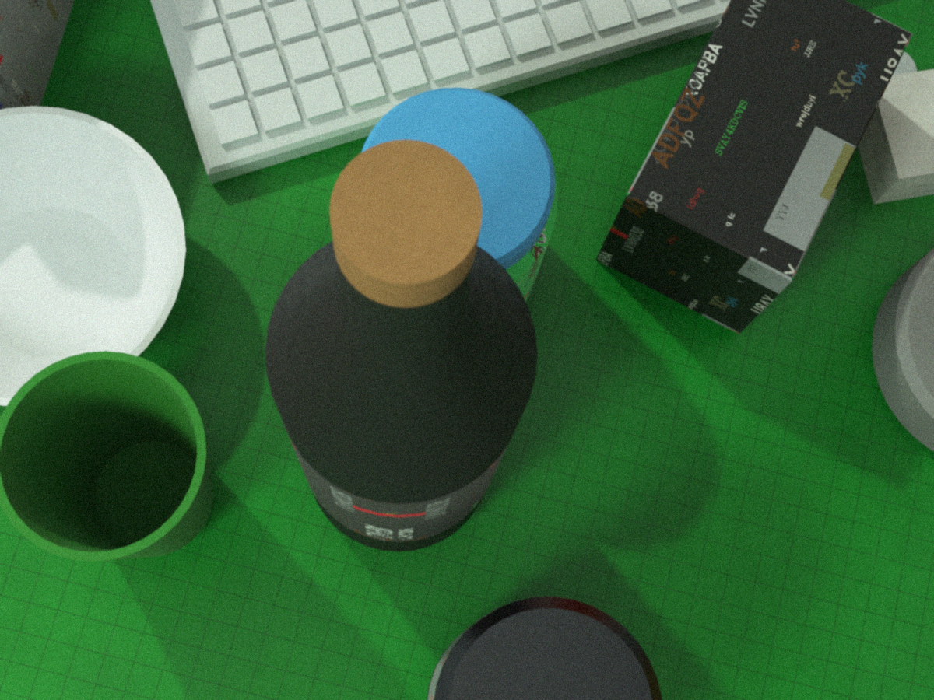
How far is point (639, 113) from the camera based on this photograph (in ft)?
1.966

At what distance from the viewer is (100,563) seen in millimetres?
539

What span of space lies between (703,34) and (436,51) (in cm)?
12.4

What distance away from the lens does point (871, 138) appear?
0.585 meters

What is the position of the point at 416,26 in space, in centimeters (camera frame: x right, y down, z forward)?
(-2.2, -14.1, 58.5)

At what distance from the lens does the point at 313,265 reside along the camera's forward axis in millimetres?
364

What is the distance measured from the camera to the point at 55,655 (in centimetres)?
53.0

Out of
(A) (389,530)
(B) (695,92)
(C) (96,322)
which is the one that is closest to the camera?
(A) (389,530)

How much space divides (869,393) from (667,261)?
0.361 ft

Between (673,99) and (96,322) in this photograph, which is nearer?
(96,322)

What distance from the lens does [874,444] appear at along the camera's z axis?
22.37 inches

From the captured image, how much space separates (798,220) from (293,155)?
0.215 meters

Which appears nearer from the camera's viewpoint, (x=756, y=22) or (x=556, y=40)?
(x=756, y=22)

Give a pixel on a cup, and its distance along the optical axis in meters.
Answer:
[104,460], 0.541 meters

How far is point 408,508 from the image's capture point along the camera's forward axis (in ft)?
1.353

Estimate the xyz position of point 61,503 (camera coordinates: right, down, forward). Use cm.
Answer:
(-15.0, 5.7, 49.8)

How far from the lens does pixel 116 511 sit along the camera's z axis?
541 mm

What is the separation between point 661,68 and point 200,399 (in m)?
0.251
